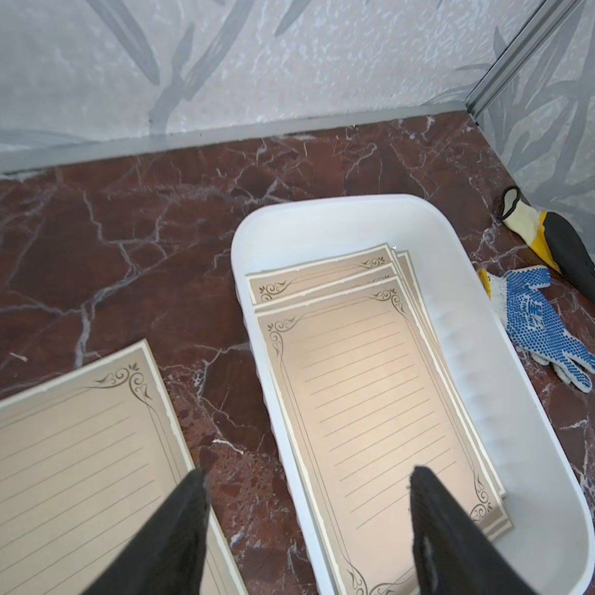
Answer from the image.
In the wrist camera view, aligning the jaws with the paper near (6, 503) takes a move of 197 mm left and 122 mm down.
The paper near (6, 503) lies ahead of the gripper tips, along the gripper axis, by 74 mm.
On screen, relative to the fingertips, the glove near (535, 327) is higher.
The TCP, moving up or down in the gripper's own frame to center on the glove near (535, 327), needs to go 143 mm down.
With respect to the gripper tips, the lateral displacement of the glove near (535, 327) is 295 mm right.
